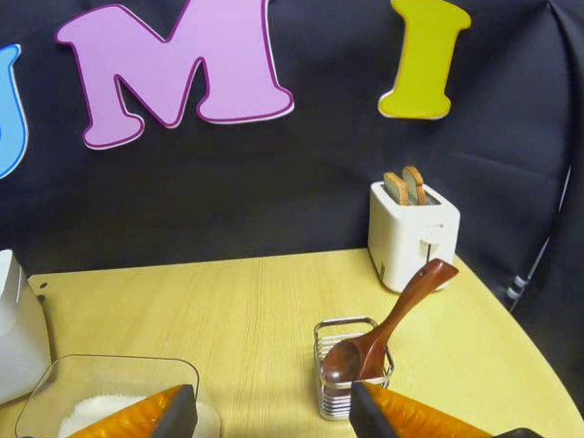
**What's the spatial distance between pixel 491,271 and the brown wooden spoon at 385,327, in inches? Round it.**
23 in

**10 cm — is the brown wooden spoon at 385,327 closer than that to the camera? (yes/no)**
no

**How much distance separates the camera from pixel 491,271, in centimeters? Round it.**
68 cm

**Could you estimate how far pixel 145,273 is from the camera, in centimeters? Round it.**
64 cm

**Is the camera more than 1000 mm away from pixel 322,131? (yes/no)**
no

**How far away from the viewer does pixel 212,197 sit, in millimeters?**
572 mm

